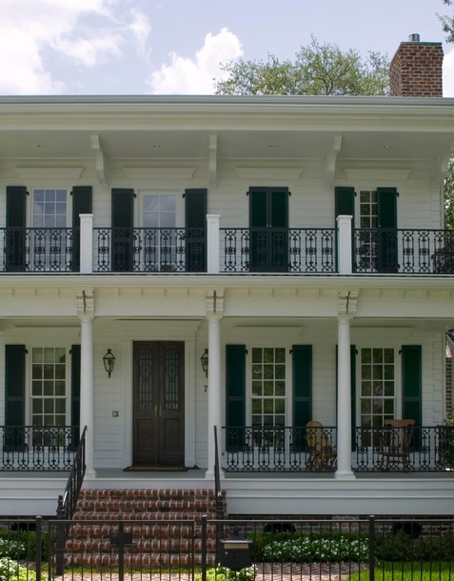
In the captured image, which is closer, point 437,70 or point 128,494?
point 128,494

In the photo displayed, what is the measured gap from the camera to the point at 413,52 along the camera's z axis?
57.3 feet

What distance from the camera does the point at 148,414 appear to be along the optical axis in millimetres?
15586

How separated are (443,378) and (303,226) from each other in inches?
175

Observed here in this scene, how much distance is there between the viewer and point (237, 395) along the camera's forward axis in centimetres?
1557

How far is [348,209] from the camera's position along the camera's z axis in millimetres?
16048

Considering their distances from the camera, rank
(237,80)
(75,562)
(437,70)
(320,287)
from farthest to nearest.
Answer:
(237,80)
(437,70)
(320,287)
(75,562)

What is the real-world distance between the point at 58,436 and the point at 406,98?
9659 mm

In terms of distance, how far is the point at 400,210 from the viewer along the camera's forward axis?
16.4 metres

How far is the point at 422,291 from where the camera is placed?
1433 centimetres

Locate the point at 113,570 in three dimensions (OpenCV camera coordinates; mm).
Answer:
(-1712, 4229, 10834)

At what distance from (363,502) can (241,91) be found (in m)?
26.3

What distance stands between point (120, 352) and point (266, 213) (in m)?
4.29

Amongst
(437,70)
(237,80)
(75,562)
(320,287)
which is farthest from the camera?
(237,80)

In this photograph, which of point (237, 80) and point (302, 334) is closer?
point (302, 334)

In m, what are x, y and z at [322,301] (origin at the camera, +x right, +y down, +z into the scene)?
(1.81, 0.22, 14.22)

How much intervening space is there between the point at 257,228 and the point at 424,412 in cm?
538

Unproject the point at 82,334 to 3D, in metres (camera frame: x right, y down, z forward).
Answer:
(-2.73, 0.84, 13.92)

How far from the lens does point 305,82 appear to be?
35.3m

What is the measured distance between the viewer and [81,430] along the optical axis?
13436 millimetres

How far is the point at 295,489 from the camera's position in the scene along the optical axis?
13467 millimetres

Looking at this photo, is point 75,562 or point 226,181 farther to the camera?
point 226,181

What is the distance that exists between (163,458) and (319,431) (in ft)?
10.9
